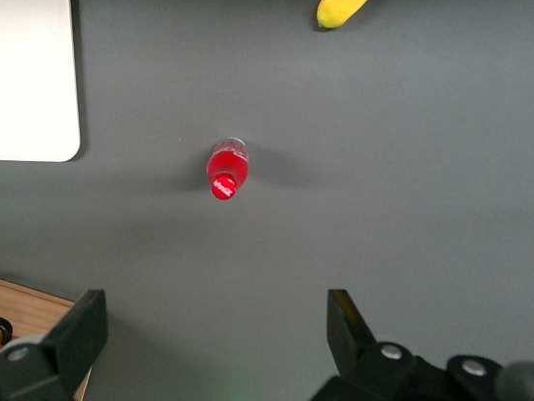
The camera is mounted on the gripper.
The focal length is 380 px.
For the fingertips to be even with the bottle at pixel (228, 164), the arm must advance 29.1cm.
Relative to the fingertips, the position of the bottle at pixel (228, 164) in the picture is higher.
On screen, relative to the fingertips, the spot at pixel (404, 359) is lower.
